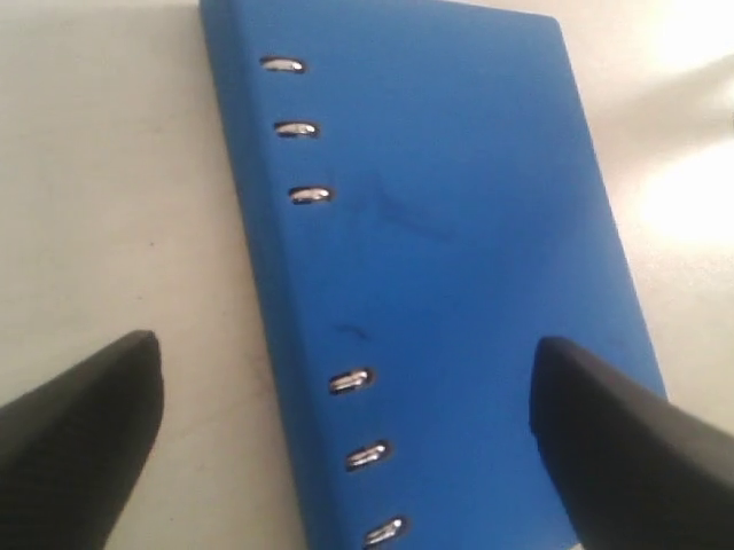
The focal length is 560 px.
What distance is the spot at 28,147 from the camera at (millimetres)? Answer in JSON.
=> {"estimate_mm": 147}
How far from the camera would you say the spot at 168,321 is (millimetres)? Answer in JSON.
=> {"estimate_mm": 152}
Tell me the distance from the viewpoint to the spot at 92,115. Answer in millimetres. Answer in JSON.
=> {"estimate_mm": 156}
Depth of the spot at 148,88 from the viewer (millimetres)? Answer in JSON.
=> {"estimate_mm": 166}
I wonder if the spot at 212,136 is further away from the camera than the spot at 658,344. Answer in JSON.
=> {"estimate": false}
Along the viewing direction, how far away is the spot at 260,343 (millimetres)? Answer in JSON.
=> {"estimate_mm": 162}
